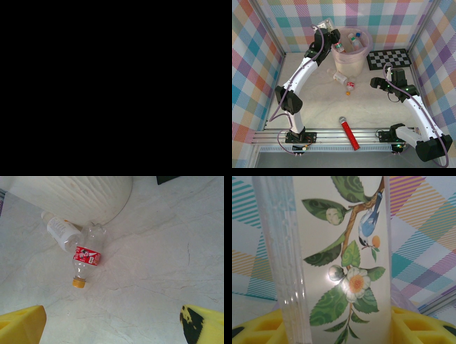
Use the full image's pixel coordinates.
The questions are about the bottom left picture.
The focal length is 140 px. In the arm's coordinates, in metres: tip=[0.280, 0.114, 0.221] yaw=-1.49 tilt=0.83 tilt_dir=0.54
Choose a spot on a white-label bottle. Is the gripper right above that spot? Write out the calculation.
White-label bottle: at (61, 232)
Going straight down, the gripper lands at: (158, 301)
Error right in the image ≈ -0.208 m
Error up in the image ≈ 0.170 m
Image right, in the arm's axes = (cos(yaw), sin(yaw)) = (cos(-1.49), sin(-1.49)) = (0.081, -0.997)
Image up, in the arm's axes = (-sin(yaw), cos(yaw)) = (0.997, 0.081)
Move = error right × image right + error up × image up = -0.208 × (0.081, -0.997) + 0.170 × (0.997, 0.081) = (0.153, 0.221) m
New position = tip + move = (0.280, 0.114) + (0.153, 0.221) = (0.433, 0.335) m
Length of the move = √(0.153² + 0.221²) = 0.269 m
Lined up (within 0.02 m)? 0.269 ≥ 0.02, so no
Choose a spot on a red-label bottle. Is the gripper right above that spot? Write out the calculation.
Red-label bottle: at (85, 263)
Going straight down, the gripper lands at: (158, 301)
Error right in the image ≈ -0.144 m
Error up in the image ≈ 0.086 m
Image right, in the arm's axes = (cos(yaw), sin(yaw)) = (cos(-1.49), sin(-1.49)) = (0.081, -0.997)
Image up, in the arm's axes = (-sin(yaw), cos(yaw)) = (0.997, 0.081)
Move = error right × image right + error up × image up = -0.144 × (0.081, -0.997) + 0.086 × (0.997, 0.081) = (0.074, 0.151) m
New position = tip + move = (0.280, 0.114) + (0.074, 0.151) = (0.354, 0.265) m
Length of the move = √(0.074² + 0.151²) = 0.168 m
Lined up (within 0.02 m)? 0.168 ≥ 0.02, so no
